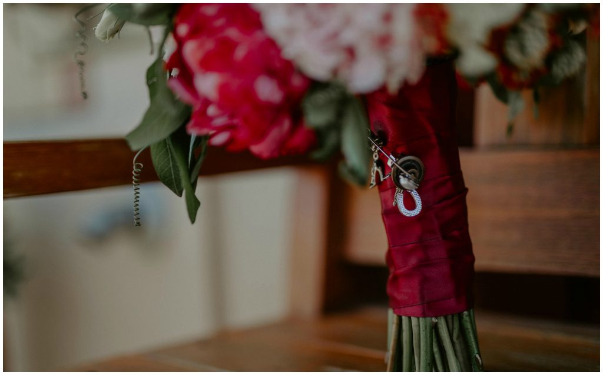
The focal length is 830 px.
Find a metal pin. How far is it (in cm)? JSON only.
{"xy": [393, 160], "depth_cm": 45.6}
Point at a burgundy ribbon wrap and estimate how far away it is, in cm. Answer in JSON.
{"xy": [440, 193], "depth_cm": 46.6}
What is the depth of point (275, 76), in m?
0.415
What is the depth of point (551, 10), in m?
0.430
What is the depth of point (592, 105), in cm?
62.8
